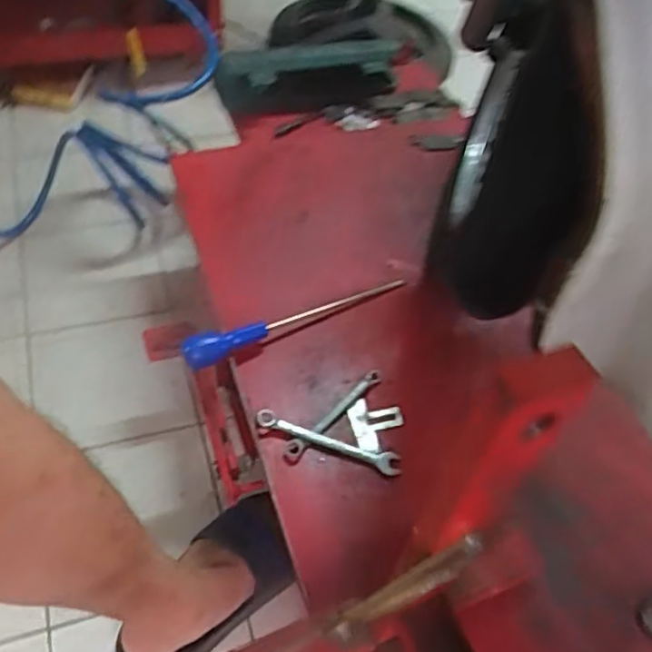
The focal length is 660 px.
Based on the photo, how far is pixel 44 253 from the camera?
0.980m

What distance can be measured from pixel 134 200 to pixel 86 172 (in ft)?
0.437

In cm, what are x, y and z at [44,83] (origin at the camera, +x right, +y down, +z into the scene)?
(-50.0, -42.9, 116.9)

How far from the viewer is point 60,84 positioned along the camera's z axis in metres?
1.169

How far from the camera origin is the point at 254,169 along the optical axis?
87.8cm

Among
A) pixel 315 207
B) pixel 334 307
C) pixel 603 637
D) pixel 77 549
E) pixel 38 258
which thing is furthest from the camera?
pixel 38 258

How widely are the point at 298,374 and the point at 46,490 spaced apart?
32.1cm

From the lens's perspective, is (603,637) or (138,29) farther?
(138,29)

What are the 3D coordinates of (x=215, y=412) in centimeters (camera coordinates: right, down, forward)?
(-11.4, 9.0, 68.3)

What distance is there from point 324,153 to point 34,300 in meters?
0.460

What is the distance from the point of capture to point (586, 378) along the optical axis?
0.260m

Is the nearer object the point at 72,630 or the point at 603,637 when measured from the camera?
the point at 603,637

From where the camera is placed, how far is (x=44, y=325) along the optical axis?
3.024 feet

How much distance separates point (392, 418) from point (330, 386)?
0.073 m

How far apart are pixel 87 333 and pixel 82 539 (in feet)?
1.691

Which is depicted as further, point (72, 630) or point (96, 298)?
point (96, 298)

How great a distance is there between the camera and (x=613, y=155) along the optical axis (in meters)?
0.274

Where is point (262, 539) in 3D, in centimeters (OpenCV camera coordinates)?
(-6.8, 23.1, 71.3)

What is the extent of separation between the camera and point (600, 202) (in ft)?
0.959

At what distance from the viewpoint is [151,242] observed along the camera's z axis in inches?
39.43

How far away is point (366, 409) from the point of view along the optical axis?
673mm

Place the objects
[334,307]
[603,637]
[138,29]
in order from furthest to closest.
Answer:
[138,29] → [334,307] → [603,637]

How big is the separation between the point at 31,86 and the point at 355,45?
23.95 inches
